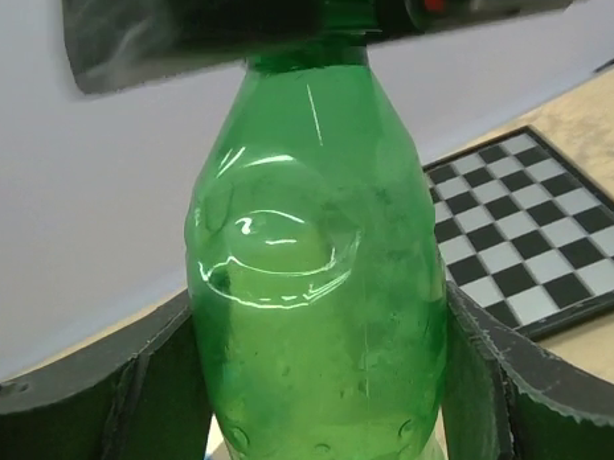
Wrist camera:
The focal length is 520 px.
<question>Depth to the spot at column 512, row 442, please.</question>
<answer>Around 2.7 inches.</answer>
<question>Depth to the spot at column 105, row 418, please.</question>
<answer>Around 3.0 inches.</answer>
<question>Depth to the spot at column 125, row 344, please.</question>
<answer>Around 3.8 inches.</answer>
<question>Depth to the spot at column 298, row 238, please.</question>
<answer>Around 3.9 inches.</answer>
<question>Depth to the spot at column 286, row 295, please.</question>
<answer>Around 3.9 inches.</answer>
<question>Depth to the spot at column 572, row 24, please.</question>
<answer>Around 27.8 inches.</answer>
